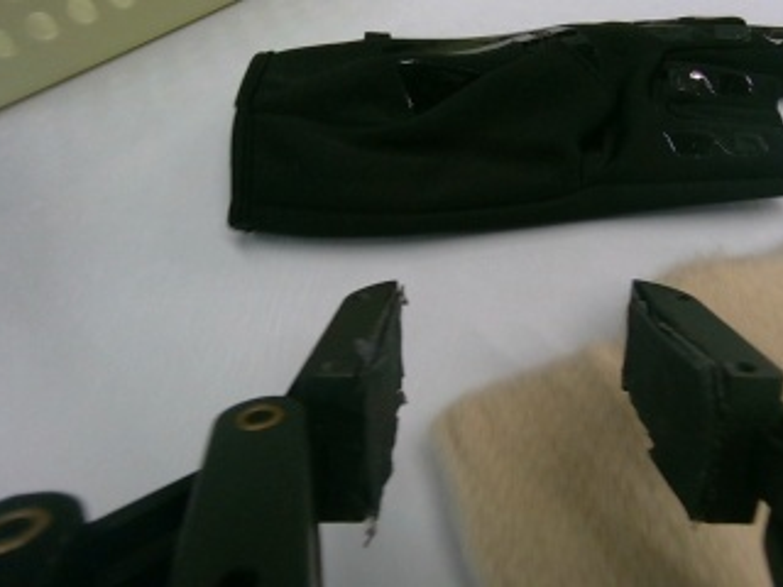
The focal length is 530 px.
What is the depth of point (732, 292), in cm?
11.7
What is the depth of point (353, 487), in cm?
7.3
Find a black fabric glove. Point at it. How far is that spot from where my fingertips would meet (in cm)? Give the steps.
Where the fingertips would meet: at (511, 324), depth ≈ 11.2 cm
Black fabric glove: at (578, 121), depth ≈ 17.1 cm
Ahead = object depth - fingertip depth = 17.1 - 11.2 = 5.9 cm
Right of the fingertips ≈ 2.6 cm
Down from the fingertips ≈ -6.2 cm
Distance = √(ahead² + right² + down²) = √(5.9² + 2.6² + (-6.2)²) = 8.9 cm
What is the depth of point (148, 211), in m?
0.177
